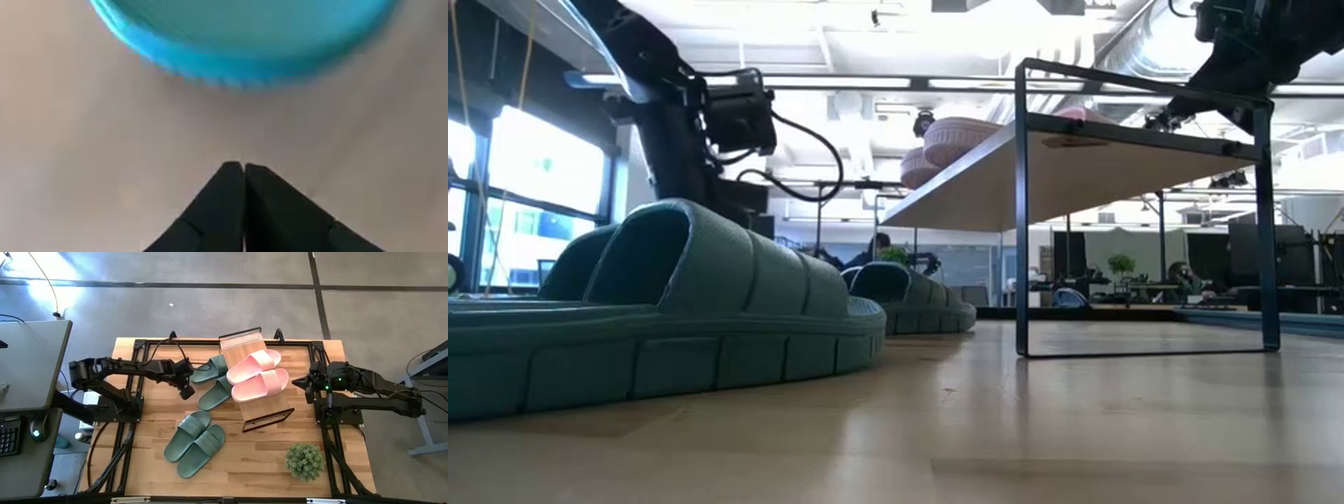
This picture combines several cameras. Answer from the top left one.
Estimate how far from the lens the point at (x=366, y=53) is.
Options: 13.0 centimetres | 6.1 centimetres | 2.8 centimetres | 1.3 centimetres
13.0 centimetres

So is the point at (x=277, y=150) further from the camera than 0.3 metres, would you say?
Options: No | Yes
No

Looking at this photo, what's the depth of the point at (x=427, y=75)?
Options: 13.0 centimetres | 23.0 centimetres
13.0 centimetres

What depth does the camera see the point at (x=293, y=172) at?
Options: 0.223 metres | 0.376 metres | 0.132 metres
0.132 metres

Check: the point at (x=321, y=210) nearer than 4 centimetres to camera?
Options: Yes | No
No

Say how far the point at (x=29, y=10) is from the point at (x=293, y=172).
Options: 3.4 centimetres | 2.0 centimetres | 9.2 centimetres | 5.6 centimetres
9.2 centimetres

